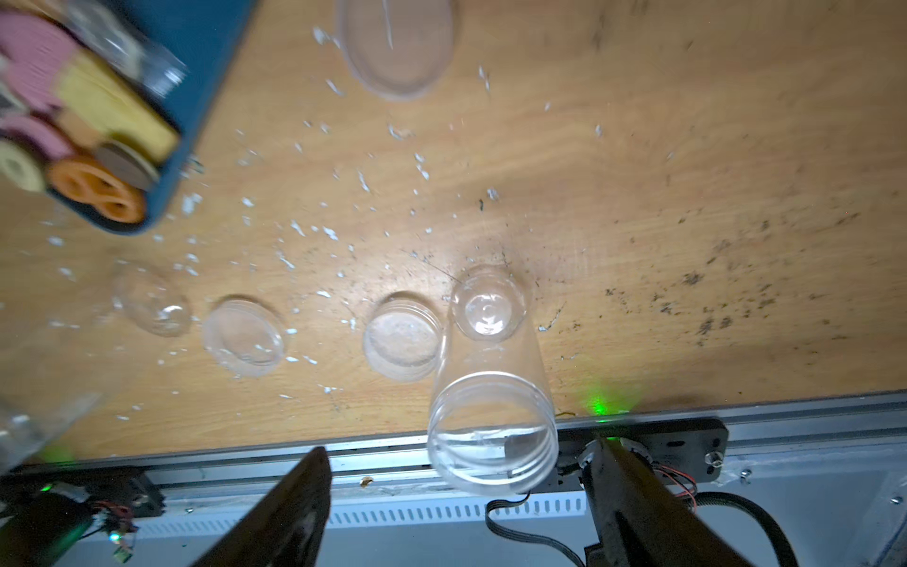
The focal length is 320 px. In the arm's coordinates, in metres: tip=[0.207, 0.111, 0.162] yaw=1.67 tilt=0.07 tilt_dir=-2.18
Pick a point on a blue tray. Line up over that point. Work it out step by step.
Blue tray: at (200, 28)
Where the gripper would land: (472, 261)
Offset right in the picture ≈ -0.162 m
Offset up in the picture ≈ 0.136 m
Picture right, in the arm's axes = (cos(yaw), sin(yaw)) = (cos(1.67), sin(1.67)) = (-0.099, 0.995)
Picture up, in the arm's axes = (-sin(yaw), cos(yaw)) = (-0.995, -0.099)
Move = offset right × picture right + offset up × picture up = -0.162 × (-0.099, 0.995) + 0.136 × (-0.995, -0.099) = (-0.119, -0.175) m
New position = tip + move = (0.207, 0.111) + (-0.119, -0.175) = (0.088, -0.064) m
Length of the move = √((-0.119)² + (-0.175)²) = 0.212 m
Lined up to begin with (within 0.02 m)? 0.212 ≥ 0.02, so no
